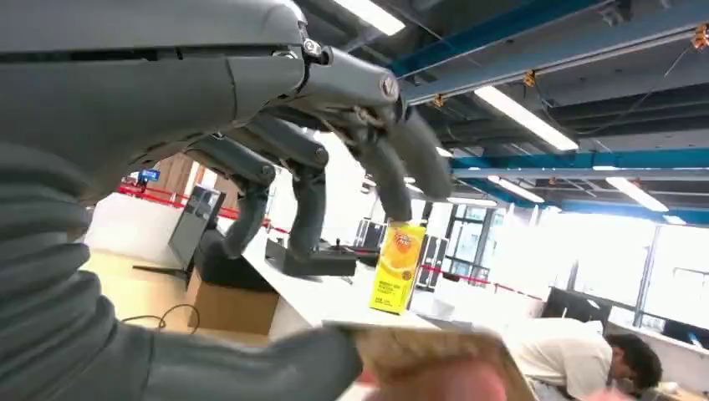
In camera coordinates, point (x=120, y=299) has a depth of 95.1 centimetres.
